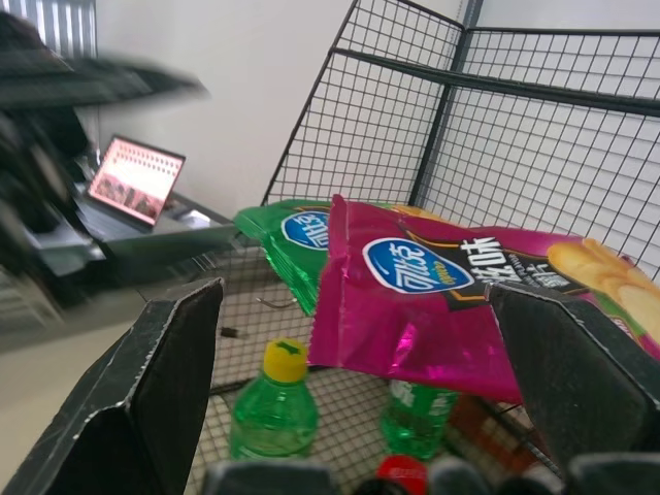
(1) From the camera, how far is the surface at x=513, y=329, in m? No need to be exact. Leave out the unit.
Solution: 0.09
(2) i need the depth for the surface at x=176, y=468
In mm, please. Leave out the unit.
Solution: 69
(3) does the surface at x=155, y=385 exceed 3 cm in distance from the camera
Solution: yes
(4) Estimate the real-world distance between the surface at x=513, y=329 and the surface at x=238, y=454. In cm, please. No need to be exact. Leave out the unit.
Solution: 25
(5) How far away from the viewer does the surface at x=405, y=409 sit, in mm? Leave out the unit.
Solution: 351
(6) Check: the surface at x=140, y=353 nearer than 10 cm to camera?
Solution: yes
